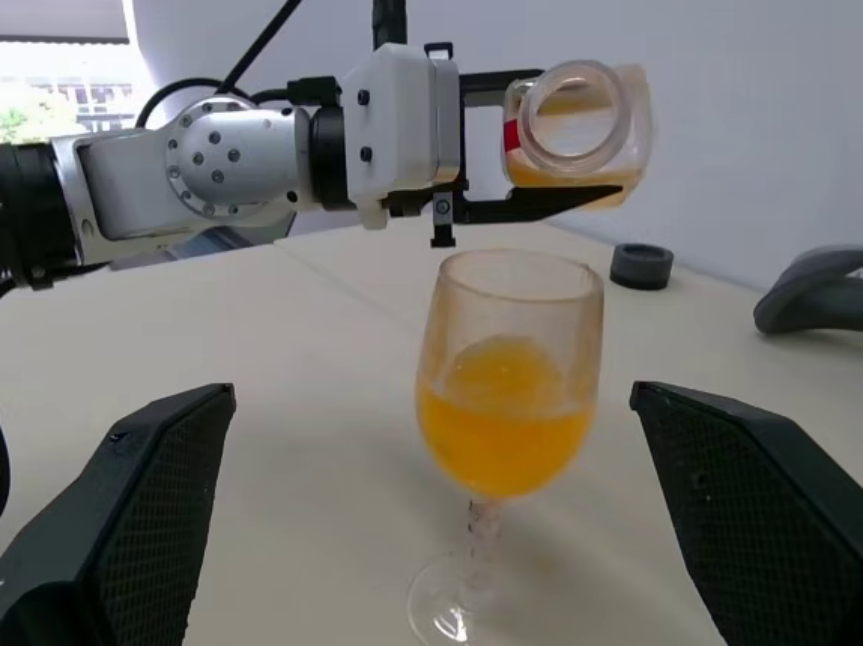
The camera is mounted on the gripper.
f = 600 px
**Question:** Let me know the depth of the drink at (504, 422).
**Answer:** Seen from the camera, the drink at (504, 422) lies at a depth of 20.4 centimetres.

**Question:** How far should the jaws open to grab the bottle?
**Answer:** For the bottle, the width is 5.3 centimetres.

